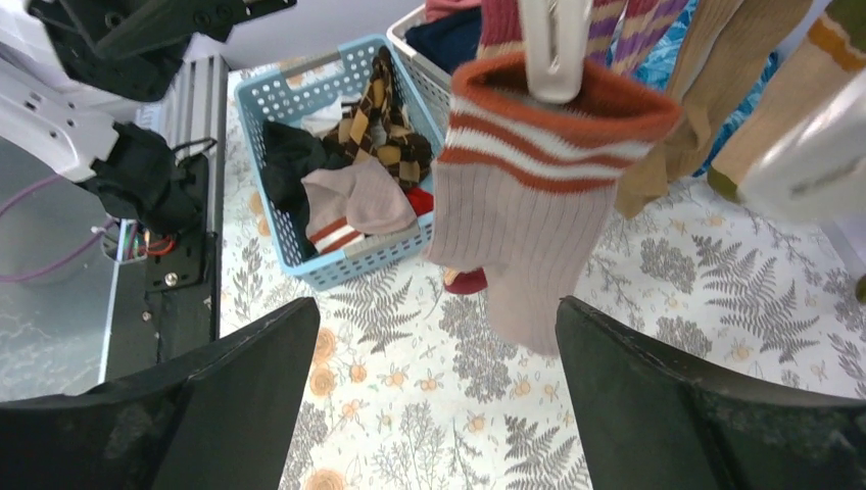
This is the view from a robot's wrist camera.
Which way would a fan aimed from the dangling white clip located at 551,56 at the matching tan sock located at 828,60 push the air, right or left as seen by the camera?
Right
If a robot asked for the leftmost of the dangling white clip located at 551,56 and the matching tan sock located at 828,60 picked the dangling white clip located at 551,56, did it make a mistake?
No
